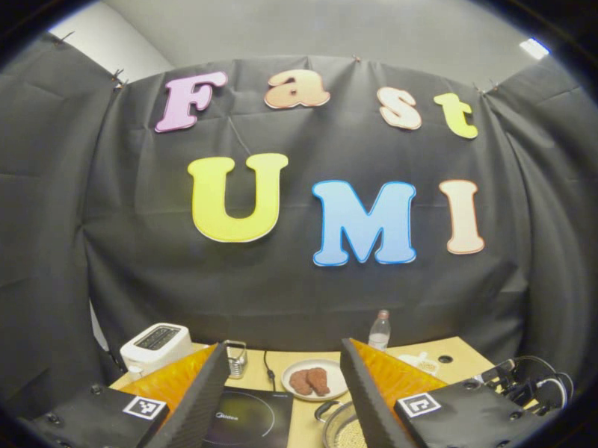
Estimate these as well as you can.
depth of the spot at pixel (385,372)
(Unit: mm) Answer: Somewhere near 94 millimeters.
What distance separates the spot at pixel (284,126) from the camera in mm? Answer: Around 768 millimeters.
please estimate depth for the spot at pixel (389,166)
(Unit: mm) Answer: Roughly 763 millimeters.
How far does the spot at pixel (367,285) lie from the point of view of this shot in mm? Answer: Somewhere near 744 millimeters.
